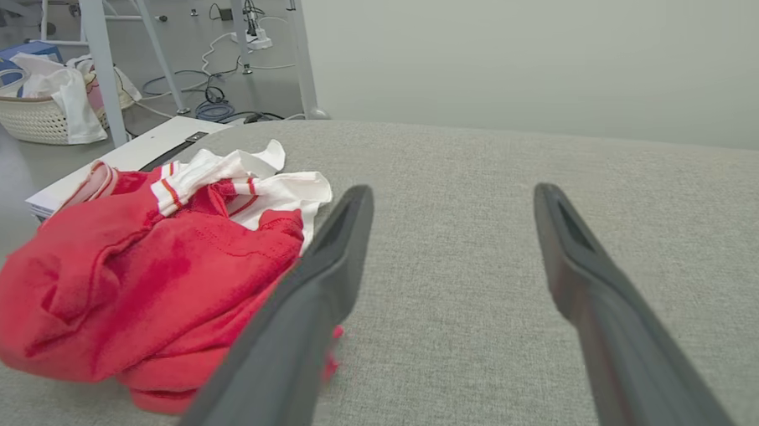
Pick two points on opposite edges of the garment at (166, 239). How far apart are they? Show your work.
Real size ≈ 16.3 cm
Edges: (63, 379), (228, 156)
Size in pixels = √((228 - 63)² + (379 - 156)²) = 277 px
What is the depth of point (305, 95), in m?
0.756
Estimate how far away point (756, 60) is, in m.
0.583
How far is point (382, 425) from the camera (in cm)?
20.4
